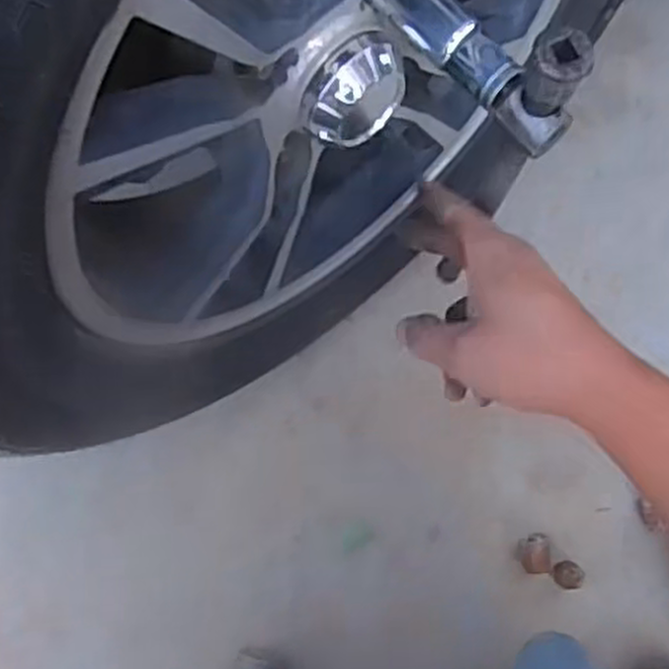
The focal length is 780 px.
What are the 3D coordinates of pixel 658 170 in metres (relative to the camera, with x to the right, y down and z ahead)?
(0.273, -0.138, 0.643)

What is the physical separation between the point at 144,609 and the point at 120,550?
1.96 inches

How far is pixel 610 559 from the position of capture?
58.2cm

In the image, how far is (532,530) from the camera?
59.4 cm

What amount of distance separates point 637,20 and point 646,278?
21.5 cm

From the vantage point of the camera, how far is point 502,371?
13.97 inches

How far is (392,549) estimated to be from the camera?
0.603 metres

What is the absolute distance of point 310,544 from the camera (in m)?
0.616

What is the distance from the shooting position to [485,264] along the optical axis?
1.200 ft

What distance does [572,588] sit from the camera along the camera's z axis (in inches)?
21.90

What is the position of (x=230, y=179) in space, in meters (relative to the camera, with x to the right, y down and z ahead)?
(-0.050, -0.076, 0.400)

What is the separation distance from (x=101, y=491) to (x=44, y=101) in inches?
18.07

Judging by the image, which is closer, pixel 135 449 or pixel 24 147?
pixel 24 147

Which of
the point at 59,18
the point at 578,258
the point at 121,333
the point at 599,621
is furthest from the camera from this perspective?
the point at 578,258

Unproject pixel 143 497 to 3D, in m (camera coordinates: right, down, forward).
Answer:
(-0.151, 0.131, 0.633)

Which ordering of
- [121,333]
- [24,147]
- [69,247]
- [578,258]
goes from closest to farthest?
[24,147], [69,247], [121,333], [578,258]

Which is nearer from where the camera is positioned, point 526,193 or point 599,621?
point 599,621

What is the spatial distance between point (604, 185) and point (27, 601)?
57.1cm

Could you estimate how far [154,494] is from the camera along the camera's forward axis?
63.4 cm

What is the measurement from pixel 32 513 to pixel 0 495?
0.028 metres

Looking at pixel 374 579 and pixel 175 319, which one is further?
pixel 374 579

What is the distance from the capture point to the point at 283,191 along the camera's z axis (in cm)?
42.5

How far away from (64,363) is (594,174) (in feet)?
1.540
